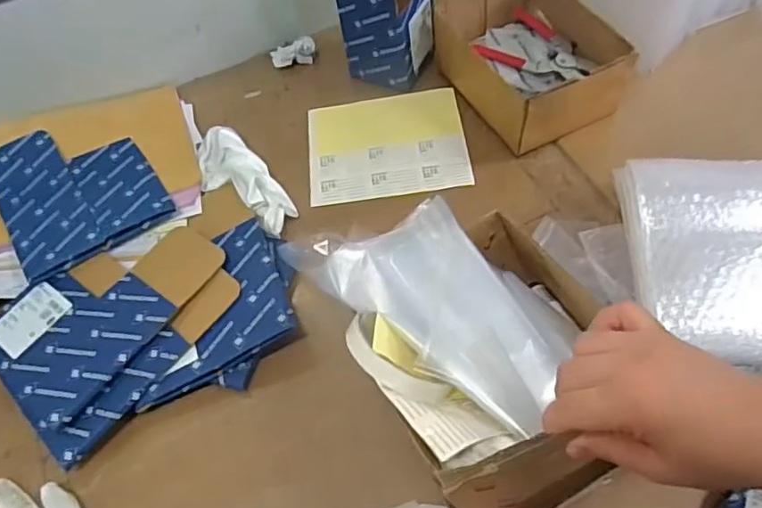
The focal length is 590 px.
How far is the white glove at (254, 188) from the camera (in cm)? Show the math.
Endpoints: (208, 129), (297, 217)
Physical span ≈ 14.7 cm
Span in pixels = √((297 - 208)² + (217 - 129)²) = 125 px
Distance = focal length × physical span / span in pixels = 590 × 14.7 / 125 = 69.4 cm
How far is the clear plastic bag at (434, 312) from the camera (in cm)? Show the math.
Endpoints: (288, 243), (537, 433)
Physical span ≈ 23.3 cm
Span in pixels = √((537 - 288)² + (433 - 243)²) = 313 px
Distance = focal length × physical span / span in pixels = 590 × 23.3 / 313 = 43.9 cm
